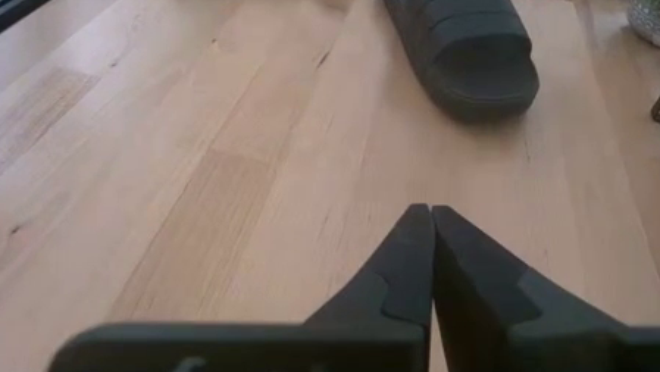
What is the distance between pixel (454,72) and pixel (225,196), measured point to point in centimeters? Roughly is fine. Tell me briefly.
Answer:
Roughly 18 cm.
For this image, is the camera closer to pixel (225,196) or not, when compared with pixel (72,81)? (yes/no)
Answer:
Yes
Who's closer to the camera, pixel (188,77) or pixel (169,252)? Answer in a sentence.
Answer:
Pixel (169,252) is closer.
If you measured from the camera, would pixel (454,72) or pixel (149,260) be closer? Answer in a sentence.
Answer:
It looks like pixel (149,260) is nearer.
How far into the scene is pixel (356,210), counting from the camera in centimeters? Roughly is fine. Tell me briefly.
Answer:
Depth: 28 cm.
